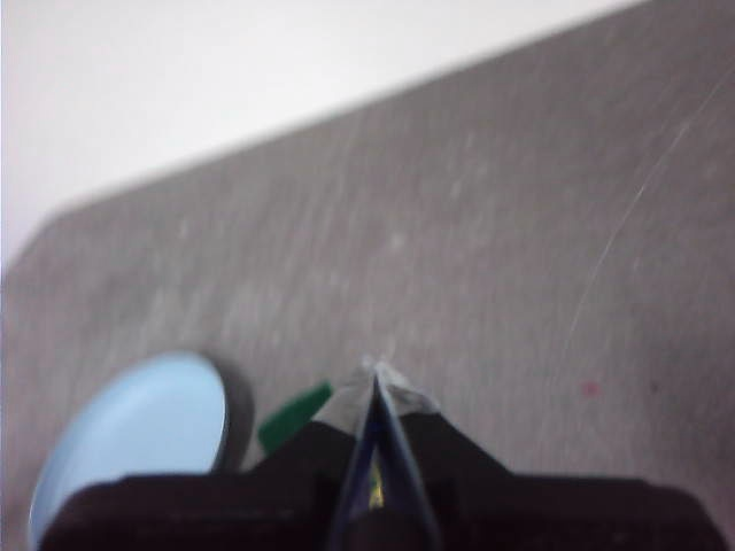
[request] Length of the straight line joining the sponge located at <293, 416> and the plate located at <132, 431>?
[reply] roughly 20.2 cm
[request] Find out if the plate located at <132, 431> is farther than 100 cm from the camera
[reply] No.
[request] How far does the sponge located at <293, 416> lie from the point of view of this shot?
[reply] Around 38.9 cm.
[request] Determine whether pixel <223, 18> or pixel <306, 467> is closer to the camera.
[reply] The closer one is pixel <306, 467>.
[request] Pixel <230, 55> and pixel <446, 519>: which is further from the camera?
[reply] I'd go with pixel <230, 55>.
[request] Of the two, pixel <176, 29> and pixel <117, 464>, which one is farther back?
[reply] Pixel <176, 29> is deeper.
